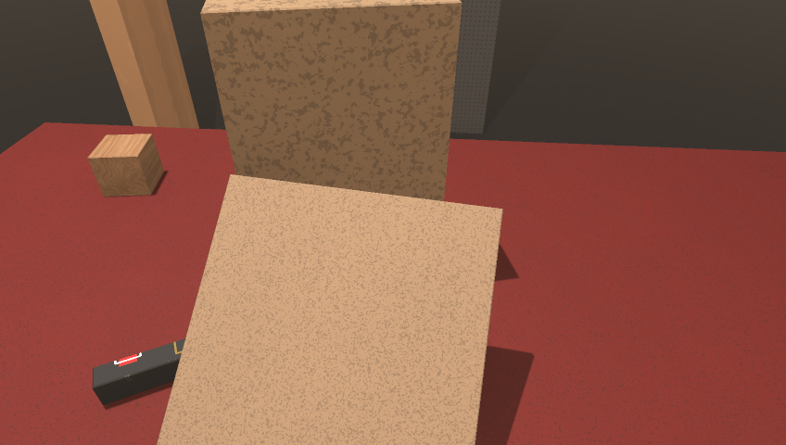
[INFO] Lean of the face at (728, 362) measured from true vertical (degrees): 90
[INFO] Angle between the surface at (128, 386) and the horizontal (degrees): 90
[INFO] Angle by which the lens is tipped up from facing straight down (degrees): 52
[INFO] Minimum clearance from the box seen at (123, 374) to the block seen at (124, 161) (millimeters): 209
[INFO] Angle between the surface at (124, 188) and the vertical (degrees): 0
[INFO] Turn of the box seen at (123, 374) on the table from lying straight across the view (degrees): 25
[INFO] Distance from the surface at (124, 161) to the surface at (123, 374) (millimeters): 228
